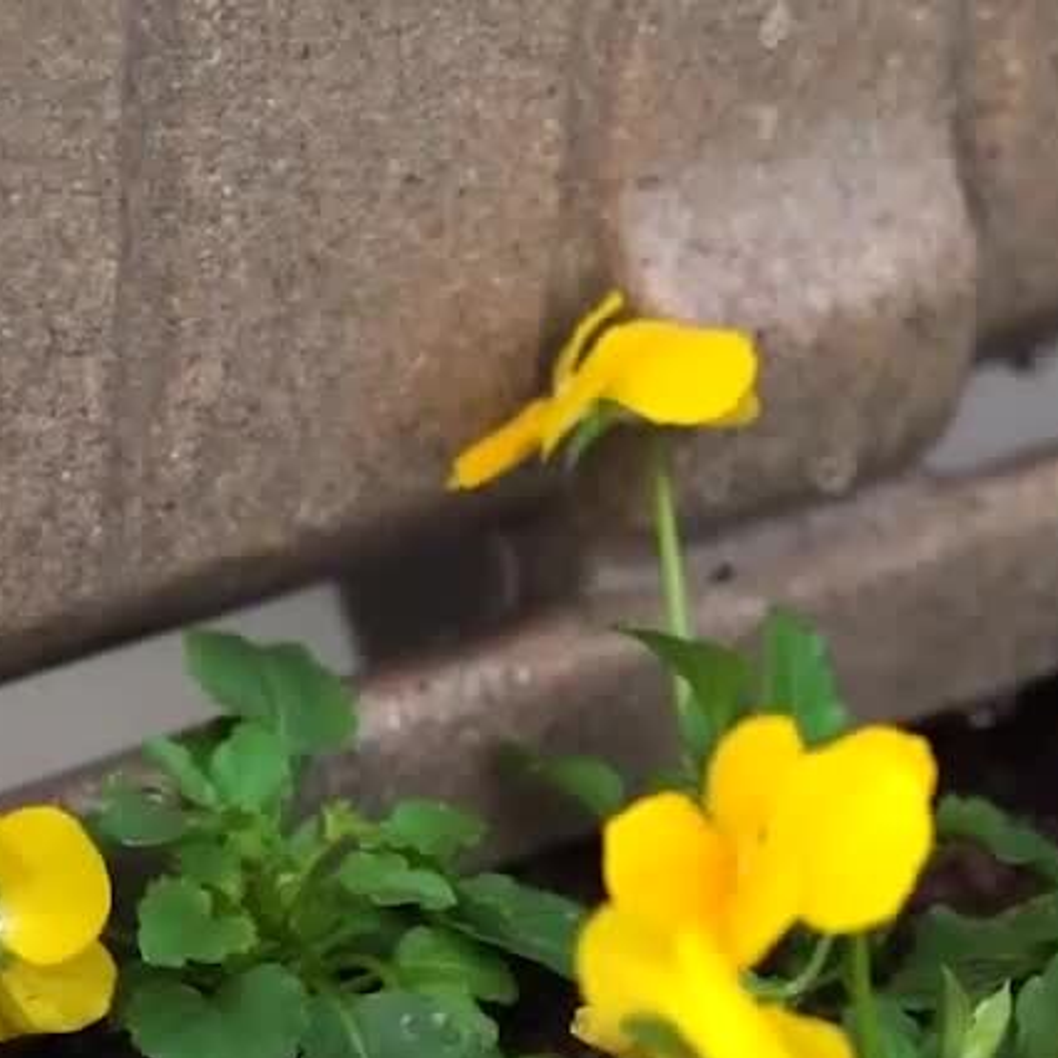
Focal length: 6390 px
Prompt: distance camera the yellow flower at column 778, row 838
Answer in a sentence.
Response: The depth of the yellow flower at column 778, row 838 is 29.2 inches.

